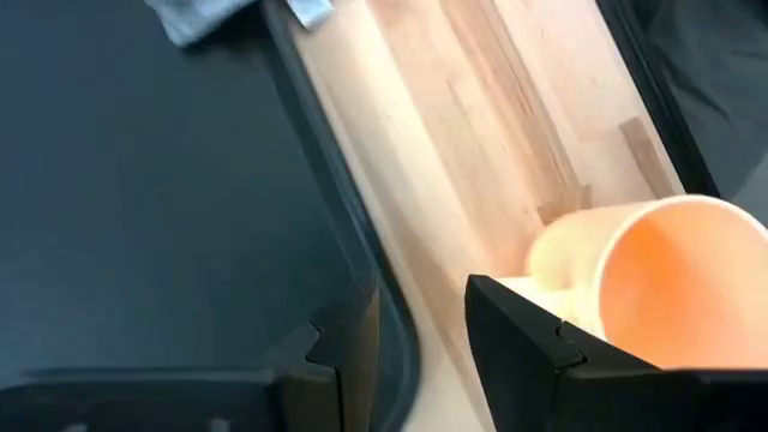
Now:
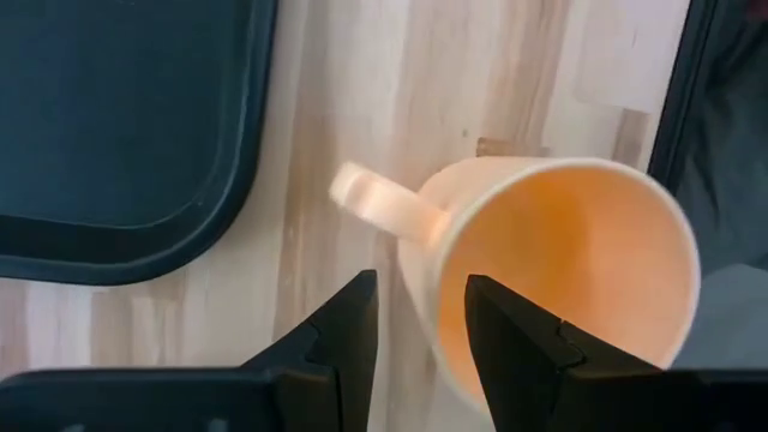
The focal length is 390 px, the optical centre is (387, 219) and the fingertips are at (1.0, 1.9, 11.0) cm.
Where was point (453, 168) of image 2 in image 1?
[545, 241]
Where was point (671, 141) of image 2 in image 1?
[671, 128]
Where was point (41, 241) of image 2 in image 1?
out of view
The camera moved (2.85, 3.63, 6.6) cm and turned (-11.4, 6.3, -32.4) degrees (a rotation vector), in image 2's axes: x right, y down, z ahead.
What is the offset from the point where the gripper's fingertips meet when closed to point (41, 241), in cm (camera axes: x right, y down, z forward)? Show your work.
In image 1: out of view, so can't triangulate
Depth by eye ≈ 18.2 cm
Right of the camera ≈ -16.4 cm
Down from the camera ≈ 1.1 cm
From the fingertips = (right, down, depth) − fingertips = (-16.4, 1.1, 18.2) − (1.0, 1.9, 11.0) = (-17.4, -0.8, 7.2) cm
Would the fingertips close on that exact spot? no
